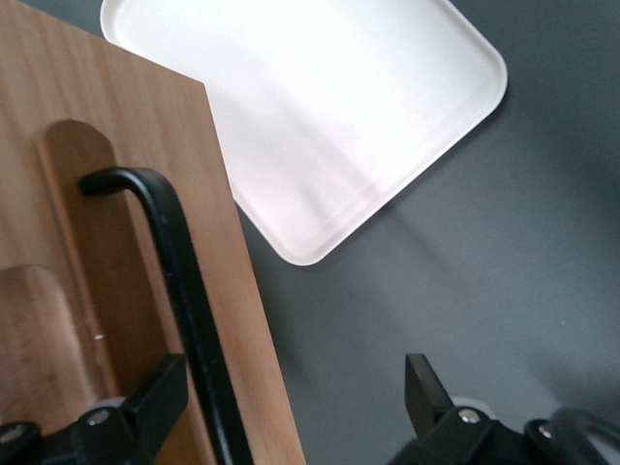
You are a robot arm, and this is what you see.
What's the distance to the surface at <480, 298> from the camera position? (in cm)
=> about 34.6cm
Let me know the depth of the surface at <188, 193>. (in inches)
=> about 8.0in
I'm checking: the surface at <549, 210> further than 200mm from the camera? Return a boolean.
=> true
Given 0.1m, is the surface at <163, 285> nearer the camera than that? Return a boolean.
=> false
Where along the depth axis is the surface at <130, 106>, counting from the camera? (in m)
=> about 0.181m
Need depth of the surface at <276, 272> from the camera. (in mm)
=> about 410mm
